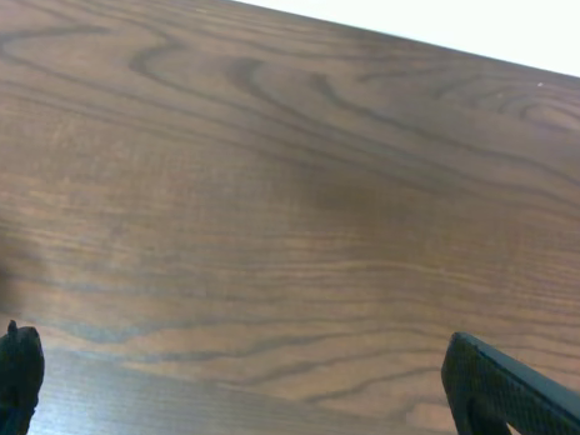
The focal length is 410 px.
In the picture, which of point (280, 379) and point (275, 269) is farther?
point (275, 269)

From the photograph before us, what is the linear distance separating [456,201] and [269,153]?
175 mm

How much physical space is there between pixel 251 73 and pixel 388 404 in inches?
12.13

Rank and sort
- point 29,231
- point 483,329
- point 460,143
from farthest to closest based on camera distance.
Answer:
1. point 460,143
2. point 483,329
3. point 29,231

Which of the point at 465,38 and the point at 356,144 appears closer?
the point at 356,144

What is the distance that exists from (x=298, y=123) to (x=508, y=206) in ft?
0.679

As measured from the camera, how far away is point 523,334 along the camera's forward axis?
0.363m

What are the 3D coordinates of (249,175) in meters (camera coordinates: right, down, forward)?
(-0.036, -0.037, 0.353)

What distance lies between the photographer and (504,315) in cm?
36.5

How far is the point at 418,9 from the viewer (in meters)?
0.396

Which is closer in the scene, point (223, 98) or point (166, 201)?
point (166, 201)

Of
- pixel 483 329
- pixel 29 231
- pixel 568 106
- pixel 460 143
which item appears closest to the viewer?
pixel 29 231

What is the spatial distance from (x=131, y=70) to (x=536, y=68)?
408mm

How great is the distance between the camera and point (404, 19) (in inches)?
16.07

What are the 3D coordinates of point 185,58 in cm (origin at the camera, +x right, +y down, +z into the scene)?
(-9.9, -15.0, 37.2)

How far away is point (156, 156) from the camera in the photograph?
0.341 m

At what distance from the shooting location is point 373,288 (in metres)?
0.348

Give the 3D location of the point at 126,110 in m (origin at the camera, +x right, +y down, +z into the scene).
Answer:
(-0.146, -0.096, 0.347)

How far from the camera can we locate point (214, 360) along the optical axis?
0.308 meters

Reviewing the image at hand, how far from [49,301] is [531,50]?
0.502 metres

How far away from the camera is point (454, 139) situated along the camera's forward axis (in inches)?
15.89

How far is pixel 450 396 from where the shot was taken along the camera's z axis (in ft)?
0.324

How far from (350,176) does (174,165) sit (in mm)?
156
